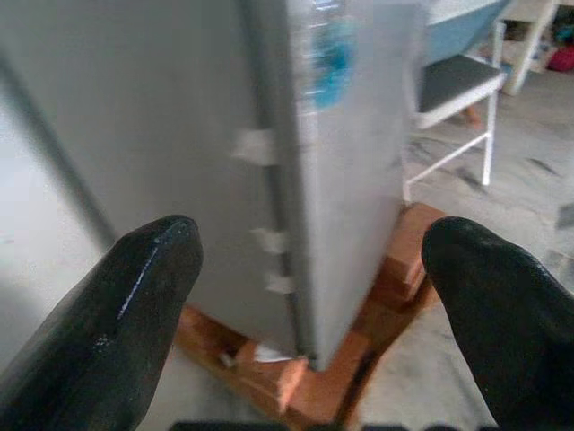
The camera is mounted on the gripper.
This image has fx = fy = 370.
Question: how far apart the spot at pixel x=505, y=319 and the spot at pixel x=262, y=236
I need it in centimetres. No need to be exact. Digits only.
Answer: 34

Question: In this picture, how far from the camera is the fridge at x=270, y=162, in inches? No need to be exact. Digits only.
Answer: 12

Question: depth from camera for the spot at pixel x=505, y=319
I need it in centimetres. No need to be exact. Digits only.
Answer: 7

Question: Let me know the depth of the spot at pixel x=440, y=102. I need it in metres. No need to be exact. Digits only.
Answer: 0.88

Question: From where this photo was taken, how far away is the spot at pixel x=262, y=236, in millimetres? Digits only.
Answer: 398

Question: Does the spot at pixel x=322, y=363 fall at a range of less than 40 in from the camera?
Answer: yes

